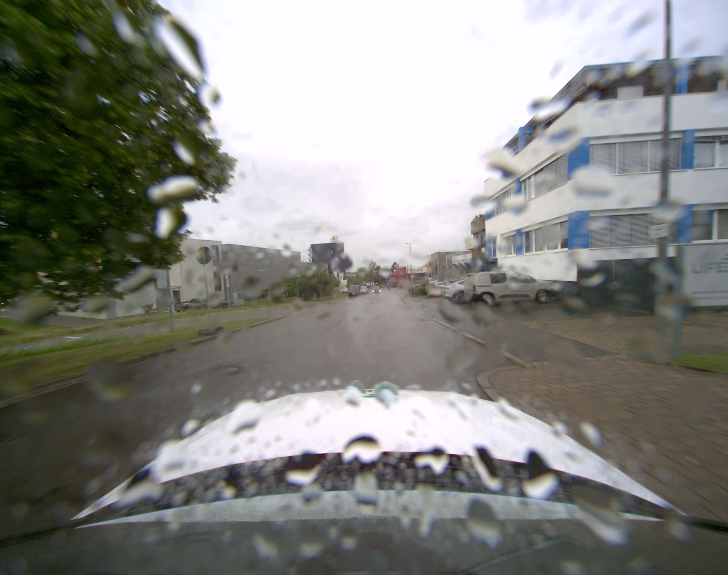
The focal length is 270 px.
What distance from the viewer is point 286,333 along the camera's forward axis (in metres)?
9.10

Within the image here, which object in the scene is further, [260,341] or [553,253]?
[553,253]

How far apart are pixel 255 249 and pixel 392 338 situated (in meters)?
39.6

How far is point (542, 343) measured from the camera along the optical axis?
20.2 feet

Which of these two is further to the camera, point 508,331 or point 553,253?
point 553,253

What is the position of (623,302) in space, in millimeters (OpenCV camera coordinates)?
(9630, 616, 10299)

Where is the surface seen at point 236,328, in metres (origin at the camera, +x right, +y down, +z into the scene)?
(-4.95, 1.58, 10.17)

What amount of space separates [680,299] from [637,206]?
10.9 meters

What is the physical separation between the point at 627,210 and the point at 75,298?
19.7m

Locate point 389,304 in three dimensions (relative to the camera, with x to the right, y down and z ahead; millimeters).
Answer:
(1636, 1455, 21625)

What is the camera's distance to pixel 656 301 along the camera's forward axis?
4.44m

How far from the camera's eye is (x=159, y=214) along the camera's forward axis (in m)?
5.86

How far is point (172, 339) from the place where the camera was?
8550 millimetres

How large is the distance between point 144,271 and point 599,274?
15952 millimetres

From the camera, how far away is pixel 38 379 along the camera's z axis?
4.62 metres

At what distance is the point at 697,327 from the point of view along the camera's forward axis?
7.10 m

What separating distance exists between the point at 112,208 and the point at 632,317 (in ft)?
44.9

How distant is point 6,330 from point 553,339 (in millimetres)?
11194

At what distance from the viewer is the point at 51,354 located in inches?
283

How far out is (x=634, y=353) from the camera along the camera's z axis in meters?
5.10

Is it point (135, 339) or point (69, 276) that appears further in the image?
point (135, 339)

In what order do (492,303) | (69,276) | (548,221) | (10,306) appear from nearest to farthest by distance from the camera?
1. (69,276)
2. (10,306)
3. (492,303)
4. (548,221)

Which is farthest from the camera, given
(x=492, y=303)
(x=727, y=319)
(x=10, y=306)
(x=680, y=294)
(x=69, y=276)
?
(x=492, y=303)
